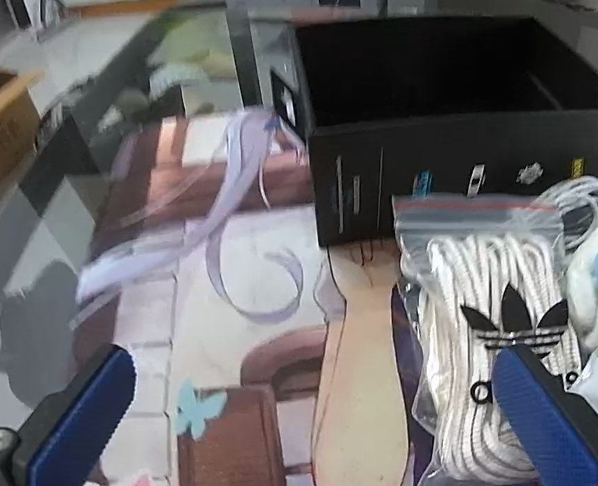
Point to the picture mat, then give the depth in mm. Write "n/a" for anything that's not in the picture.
[248, 317], 198 millimeters
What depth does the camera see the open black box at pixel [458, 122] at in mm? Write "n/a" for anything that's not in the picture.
163
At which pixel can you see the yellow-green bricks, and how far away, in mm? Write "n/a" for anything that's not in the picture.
n/a
